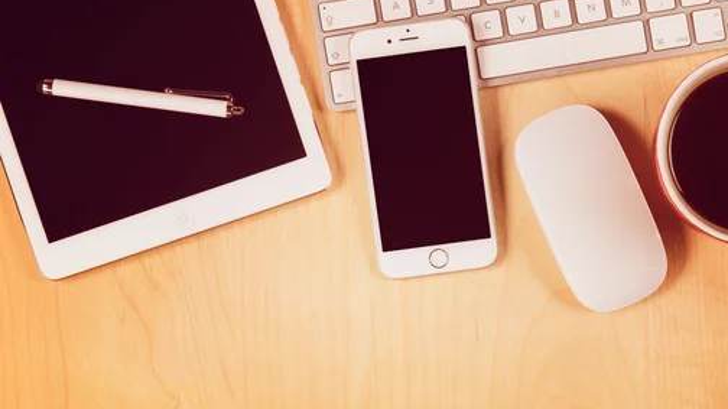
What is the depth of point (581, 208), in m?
0.535
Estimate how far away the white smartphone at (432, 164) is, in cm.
54.3
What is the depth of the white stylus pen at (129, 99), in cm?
54.9
